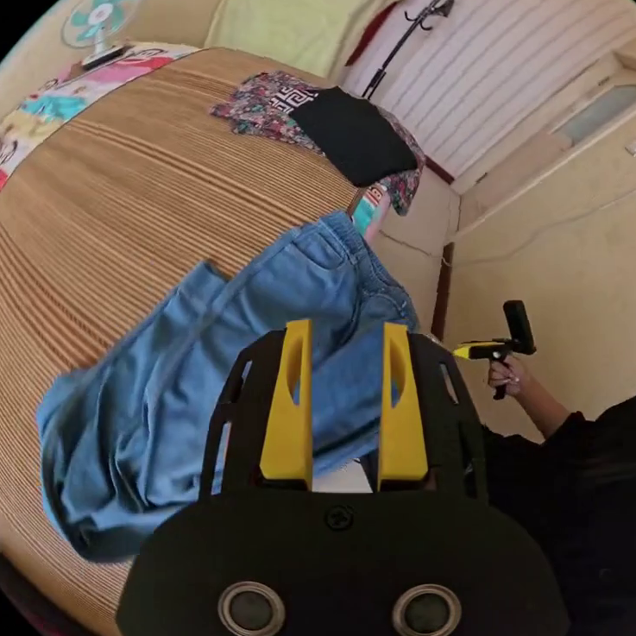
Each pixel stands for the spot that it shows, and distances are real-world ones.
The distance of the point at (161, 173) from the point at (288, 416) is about 472 mm.
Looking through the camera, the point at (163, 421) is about 236 mm away.
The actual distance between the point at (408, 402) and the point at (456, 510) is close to 40 mm.
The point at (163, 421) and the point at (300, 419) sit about 250 mm from each other.
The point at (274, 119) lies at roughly 424 mm from the camera.
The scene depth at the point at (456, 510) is 40 mm.
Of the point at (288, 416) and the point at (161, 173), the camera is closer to the point at (288, 416).
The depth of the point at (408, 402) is 77 mm.
